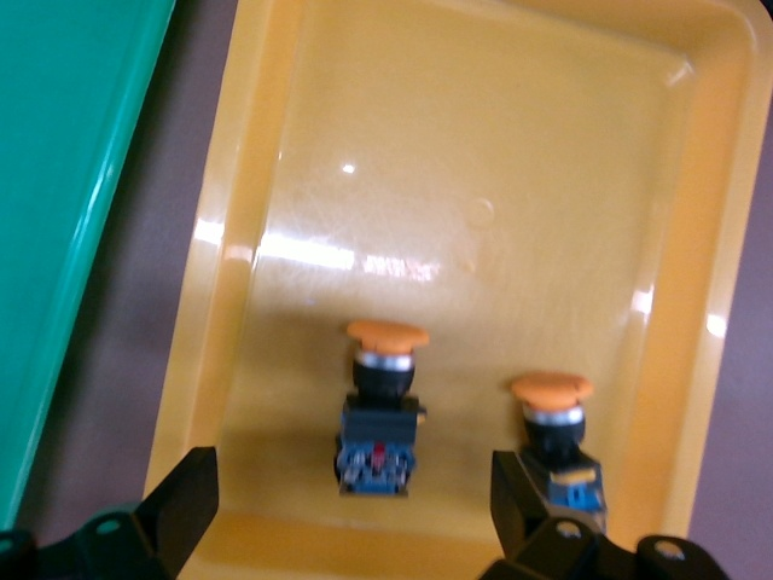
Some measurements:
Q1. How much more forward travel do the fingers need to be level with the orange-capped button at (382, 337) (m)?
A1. 0.057 m

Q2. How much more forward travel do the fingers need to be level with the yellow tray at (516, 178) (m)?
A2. 0.097 m

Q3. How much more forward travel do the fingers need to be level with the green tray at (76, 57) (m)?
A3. 0.072 m

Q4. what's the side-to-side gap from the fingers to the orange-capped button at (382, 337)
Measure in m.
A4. Right by 0.008 m

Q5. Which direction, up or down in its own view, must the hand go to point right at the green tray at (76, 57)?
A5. Up

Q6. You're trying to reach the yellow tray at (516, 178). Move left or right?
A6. Right

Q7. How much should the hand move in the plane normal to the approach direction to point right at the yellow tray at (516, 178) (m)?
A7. Right by 0.079 m, then up by 0.110 m

